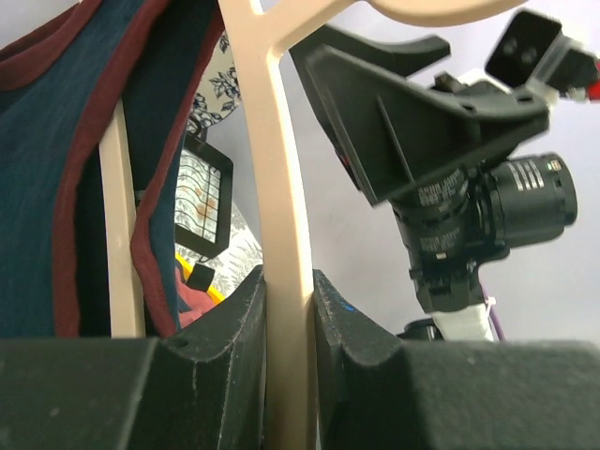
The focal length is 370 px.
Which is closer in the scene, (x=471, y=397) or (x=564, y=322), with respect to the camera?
(x=471, y=397)

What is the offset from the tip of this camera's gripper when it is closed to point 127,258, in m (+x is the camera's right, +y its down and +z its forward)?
(-0.068, -0.006, 0.003)

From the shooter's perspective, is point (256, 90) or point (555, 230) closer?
point (256, 90)

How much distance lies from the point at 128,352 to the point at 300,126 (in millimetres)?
841

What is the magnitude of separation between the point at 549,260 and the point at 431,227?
56.5cm

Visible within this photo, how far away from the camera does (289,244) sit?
11.6 centimetres

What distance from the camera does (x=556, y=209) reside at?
0.252m

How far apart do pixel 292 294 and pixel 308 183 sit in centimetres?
77.2

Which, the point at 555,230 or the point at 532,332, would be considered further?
the point at 532,332

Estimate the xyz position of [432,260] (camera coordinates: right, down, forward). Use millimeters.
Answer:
(114, 26, 300)

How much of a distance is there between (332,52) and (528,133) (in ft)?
0.357

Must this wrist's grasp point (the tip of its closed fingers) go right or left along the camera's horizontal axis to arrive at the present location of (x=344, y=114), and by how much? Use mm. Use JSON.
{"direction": "right", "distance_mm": 25}

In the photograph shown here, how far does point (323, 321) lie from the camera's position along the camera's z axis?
0.089m

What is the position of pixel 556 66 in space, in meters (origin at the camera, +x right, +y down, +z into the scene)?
(0.155, -0.095, 0.214)

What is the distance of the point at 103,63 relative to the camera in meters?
0.167

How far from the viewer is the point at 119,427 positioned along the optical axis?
2.9 centimetres

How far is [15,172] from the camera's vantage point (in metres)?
0.180

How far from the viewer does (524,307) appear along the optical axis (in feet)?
2.416

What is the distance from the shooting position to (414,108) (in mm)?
176

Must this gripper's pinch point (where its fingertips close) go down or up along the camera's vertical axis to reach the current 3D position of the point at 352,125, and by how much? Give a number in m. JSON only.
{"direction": "up", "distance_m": 0.067}

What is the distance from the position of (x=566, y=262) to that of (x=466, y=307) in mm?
499

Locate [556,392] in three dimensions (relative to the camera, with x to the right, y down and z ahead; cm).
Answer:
(2.2, 1.4, 3.1)

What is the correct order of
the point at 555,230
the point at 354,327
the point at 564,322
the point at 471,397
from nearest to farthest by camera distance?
the point at 471,397
the point at 354,327
the point at 555,230
the point at 564,322

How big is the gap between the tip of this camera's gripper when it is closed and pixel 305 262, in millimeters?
35

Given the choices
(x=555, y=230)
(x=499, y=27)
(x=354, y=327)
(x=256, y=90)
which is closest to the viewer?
(x=354, y=327)

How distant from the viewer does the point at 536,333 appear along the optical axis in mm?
745

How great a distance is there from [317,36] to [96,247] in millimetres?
164
